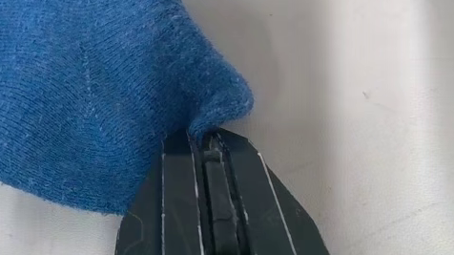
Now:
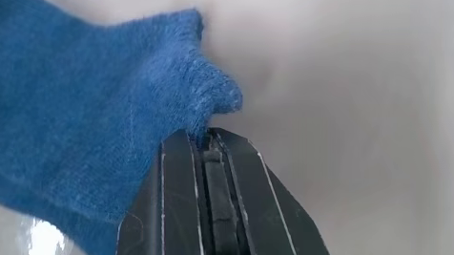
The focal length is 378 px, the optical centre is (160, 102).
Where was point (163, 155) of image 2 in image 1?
on the gripper
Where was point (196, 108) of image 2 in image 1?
moved
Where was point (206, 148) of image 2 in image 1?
on the gripper
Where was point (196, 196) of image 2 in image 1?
on the gripper
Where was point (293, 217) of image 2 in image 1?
on the gripper
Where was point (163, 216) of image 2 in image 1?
on the gripper
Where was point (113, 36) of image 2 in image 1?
moved
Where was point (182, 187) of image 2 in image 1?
on the gripper
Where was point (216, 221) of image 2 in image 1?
on the gripper
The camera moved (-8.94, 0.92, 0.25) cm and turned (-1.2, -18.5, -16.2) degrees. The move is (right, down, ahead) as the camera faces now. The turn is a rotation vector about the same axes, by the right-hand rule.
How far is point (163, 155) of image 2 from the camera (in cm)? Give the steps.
In image 1: it moves with the camera, so can't triangulate
Estimated depth ≈ 7.6 cm
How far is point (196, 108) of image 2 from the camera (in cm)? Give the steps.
In image 1: it moved, so can't triangulate
Estimated depth ≈ 9.3 cm
